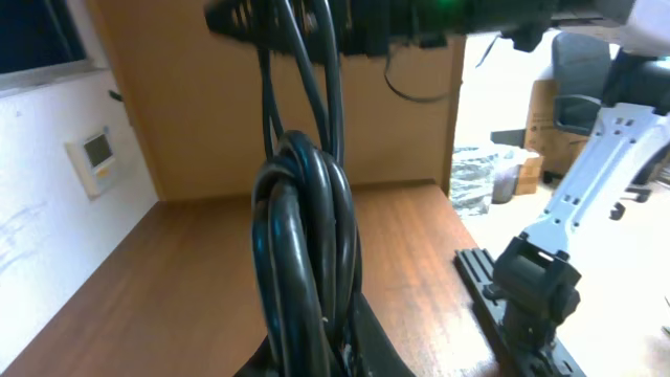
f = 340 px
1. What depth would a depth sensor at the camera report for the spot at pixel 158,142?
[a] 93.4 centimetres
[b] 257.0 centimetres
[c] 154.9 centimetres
a
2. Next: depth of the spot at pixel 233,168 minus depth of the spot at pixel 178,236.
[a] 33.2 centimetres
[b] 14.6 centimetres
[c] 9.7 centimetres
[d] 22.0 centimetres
b
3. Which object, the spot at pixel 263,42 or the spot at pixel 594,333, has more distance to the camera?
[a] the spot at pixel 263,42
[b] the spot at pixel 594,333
b
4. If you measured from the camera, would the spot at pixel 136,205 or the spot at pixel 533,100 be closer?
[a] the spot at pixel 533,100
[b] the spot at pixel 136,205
b
